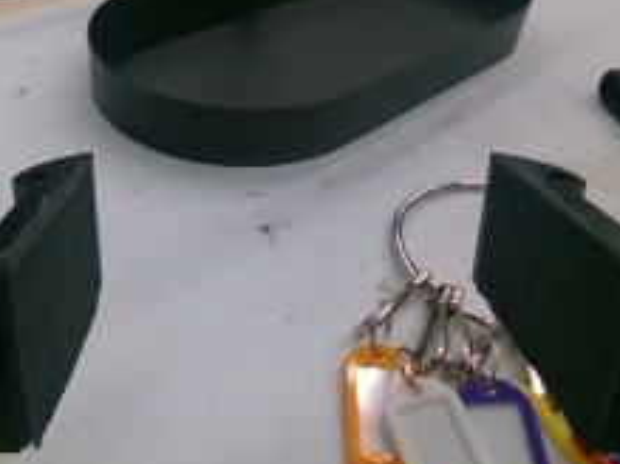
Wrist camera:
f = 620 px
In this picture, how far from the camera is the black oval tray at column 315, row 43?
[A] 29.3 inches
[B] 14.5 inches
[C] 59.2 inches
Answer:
B
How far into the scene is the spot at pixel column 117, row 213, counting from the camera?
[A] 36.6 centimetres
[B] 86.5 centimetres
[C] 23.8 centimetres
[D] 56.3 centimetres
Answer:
C
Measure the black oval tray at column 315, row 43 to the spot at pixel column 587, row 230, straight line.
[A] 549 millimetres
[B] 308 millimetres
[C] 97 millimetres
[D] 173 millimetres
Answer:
B
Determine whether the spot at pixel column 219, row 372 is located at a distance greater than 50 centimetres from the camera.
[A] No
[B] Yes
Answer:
A
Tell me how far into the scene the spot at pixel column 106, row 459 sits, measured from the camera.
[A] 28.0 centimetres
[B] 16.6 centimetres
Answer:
B
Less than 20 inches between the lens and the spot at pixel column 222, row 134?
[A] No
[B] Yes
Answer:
B
